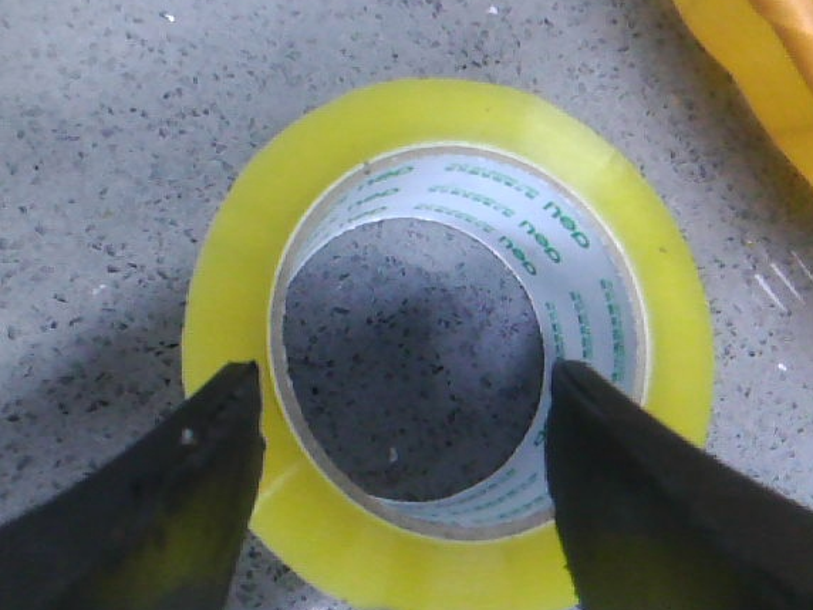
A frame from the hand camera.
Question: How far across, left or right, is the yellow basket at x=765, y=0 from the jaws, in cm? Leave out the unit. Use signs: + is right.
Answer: 9.1

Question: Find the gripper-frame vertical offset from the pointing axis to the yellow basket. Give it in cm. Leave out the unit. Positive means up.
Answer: 6.8

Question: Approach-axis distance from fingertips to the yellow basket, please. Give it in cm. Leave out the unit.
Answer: 8.4

